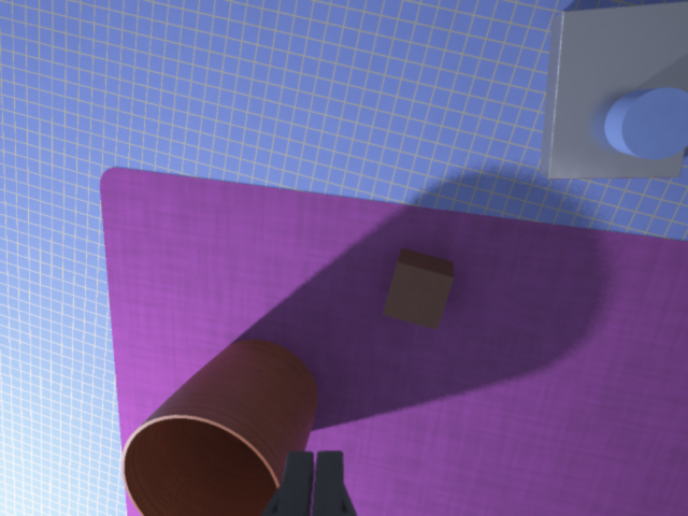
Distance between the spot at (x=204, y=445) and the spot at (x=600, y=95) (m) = 0.336
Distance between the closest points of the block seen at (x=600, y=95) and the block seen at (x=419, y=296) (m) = 0.073
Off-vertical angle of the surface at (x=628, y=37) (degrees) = 90
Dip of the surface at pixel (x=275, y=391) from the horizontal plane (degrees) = 86
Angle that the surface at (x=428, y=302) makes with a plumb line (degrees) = 90
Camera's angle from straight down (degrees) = 21
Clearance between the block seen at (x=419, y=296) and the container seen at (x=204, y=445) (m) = 0.081
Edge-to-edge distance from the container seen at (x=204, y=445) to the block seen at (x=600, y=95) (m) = 0.202
